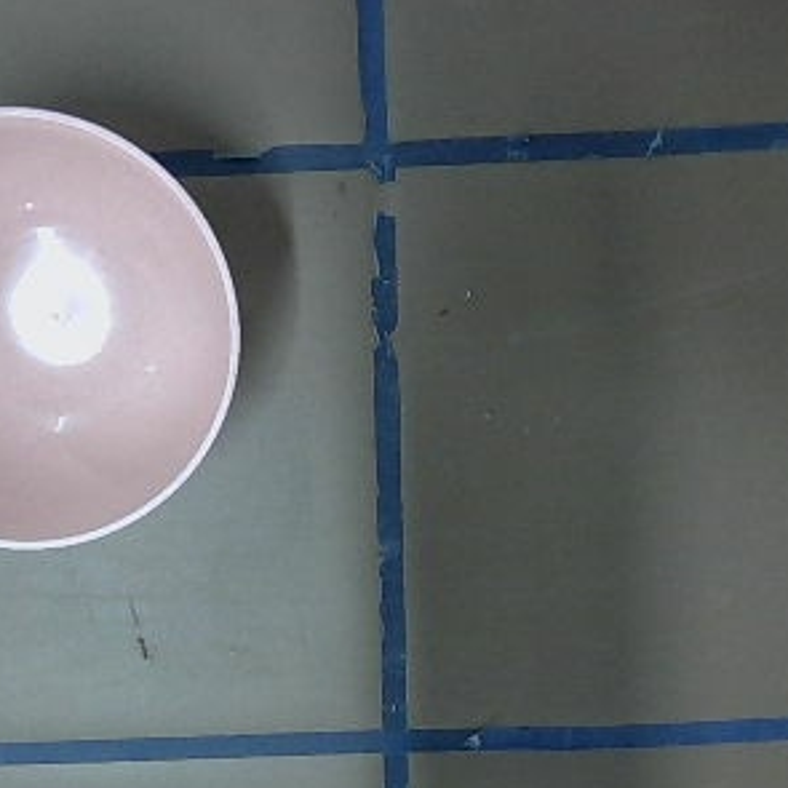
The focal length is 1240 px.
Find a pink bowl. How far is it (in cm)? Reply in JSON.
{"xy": [20, 303], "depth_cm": 47.7}
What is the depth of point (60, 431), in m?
0.48
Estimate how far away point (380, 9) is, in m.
0.46
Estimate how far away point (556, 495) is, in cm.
49.2
